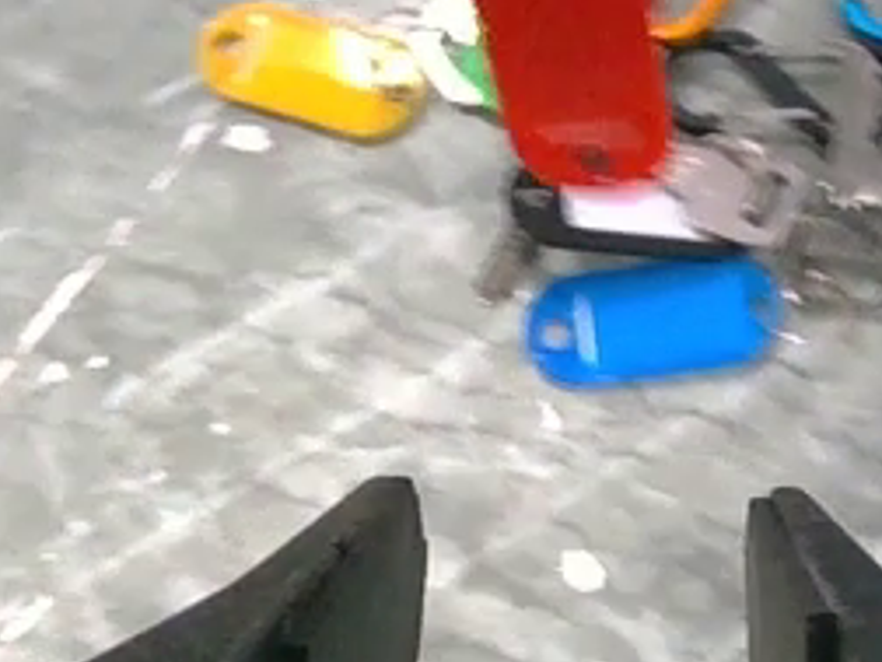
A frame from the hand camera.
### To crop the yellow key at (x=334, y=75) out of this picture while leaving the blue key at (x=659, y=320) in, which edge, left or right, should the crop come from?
left

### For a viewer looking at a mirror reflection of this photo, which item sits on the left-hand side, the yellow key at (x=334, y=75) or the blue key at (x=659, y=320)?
the blue key

